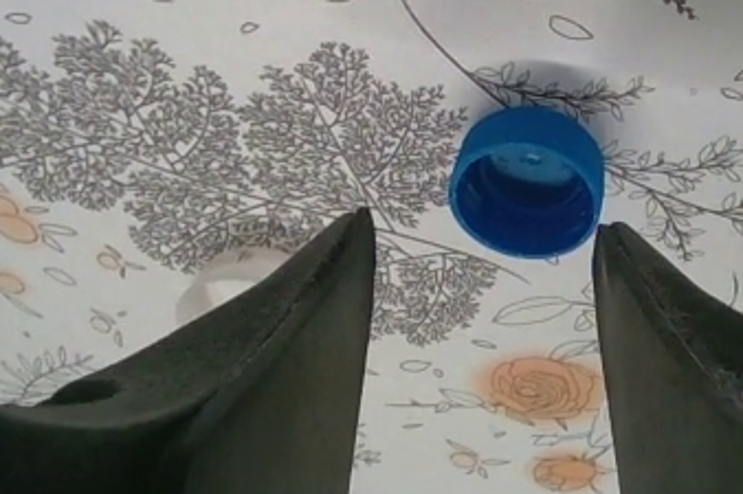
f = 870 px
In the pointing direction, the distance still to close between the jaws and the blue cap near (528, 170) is 2.6 centimeters.
